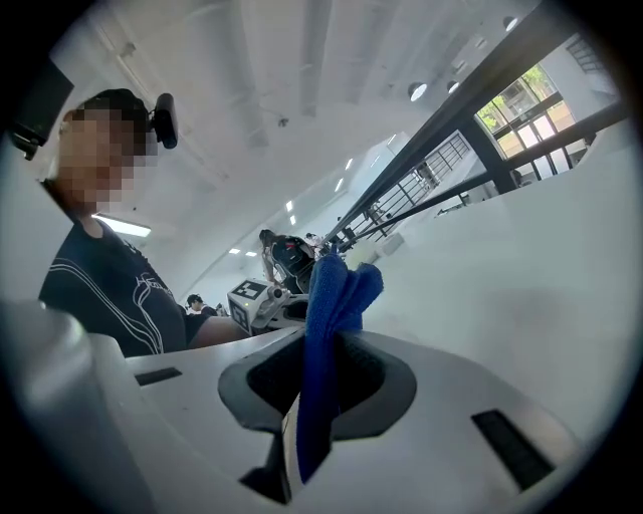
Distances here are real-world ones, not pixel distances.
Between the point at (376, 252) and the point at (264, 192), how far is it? 357 centimetres
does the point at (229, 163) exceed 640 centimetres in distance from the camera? no
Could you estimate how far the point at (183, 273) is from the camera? 300 centimetres
